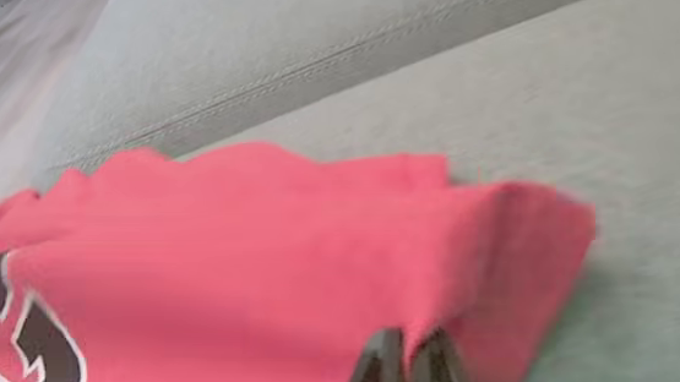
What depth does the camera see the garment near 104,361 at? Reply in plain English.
The garment near 104,361 has a depth from the camera of 16.1 centimetres.
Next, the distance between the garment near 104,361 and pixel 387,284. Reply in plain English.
The direct distance between the garment near 104,361 and pixel 387,284 works out to 8.6 centimetres.
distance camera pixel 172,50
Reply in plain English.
Pixel 172,50 has a depth from the camera of 50.2 centimetres.
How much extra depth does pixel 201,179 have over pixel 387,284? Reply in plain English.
The depth of pixel 201,179 minus the depth of pixel 387,284 comes out to 9.3 centimetres.
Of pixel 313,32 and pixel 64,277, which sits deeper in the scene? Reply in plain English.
Of the pair pixel 313,32 and pixel 64,277, the one farther out is pixel 313,32.
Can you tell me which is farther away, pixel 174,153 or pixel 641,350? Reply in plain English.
For pixel 174,153 versus pixel 641,350, the deeper object is pixel 174,153.
